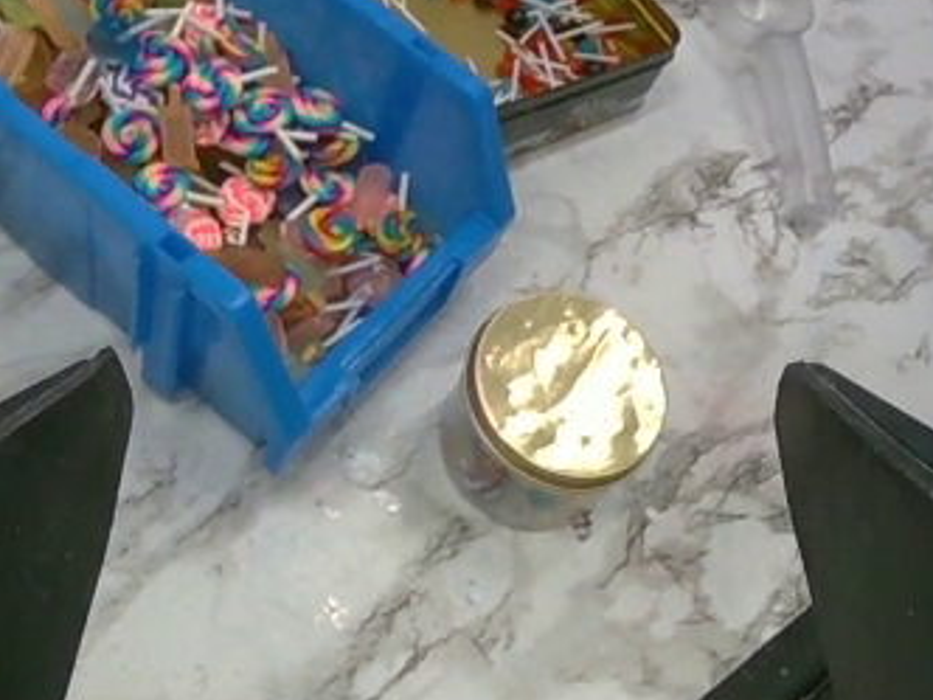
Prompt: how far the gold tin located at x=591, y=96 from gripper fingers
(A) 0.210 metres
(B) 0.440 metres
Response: (B)

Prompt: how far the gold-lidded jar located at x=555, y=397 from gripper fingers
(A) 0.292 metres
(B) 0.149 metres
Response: (A)

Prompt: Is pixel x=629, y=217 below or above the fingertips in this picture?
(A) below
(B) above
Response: (B)

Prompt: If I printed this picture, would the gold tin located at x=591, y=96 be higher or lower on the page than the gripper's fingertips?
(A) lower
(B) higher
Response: (B)

